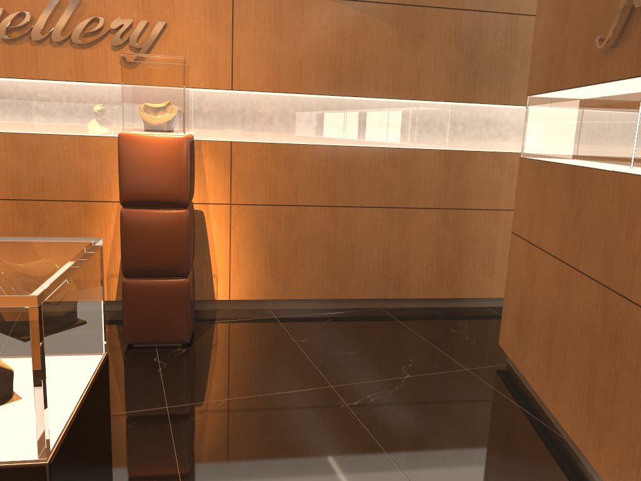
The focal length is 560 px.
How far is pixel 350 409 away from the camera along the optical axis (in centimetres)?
321

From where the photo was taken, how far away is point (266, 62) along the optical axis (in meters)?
4.43

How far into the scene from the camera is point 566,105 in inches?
121

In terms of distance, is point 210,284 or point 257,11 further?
point 210,284

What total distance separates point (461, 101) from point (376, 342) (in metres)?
2.17

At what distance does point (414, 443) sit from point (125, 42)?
11.5ft

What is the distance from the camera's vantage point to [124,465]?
8.52ft

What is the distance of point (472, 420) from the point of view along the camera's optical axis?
10.3 ft

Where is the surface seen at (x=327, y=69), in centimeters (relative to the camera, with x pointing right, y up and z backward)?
(5, 139, -452)

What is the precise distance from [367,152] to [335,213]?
0.58 metres

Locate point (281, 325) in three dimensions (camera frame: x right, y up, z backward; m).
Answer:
(-0.32, -0.69, -4.50)

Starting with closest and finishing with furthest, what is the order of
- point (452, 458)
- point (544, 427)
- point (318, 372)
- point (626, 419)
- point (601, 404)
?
point (626, 419) < point (601, 404) < point (452, 458) < point (544, 427) < point (318, 372)

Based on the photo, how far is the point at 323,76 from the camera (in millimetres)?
4530

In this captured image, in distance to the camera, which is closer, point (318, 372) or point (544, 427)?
point (544, 427)

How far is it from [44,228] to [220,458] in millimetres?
2694

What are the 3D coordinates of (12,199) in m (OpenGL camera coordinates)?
(-2.41, 0.32, -4.34)

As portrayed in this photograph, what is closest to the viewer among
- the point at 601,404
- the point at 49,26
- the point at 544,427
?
the point at 601,404

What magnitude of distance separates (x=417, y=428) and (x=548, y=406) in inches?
29.7

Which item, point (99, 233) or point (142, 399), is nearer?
point (142, 399)

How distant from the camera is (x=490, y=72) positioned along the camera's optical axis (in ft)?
15.6

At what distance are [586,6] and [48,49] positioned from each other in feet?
12.0

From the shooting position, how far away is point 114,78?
428 centimetres

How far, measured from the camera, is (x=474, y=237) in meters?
5.03
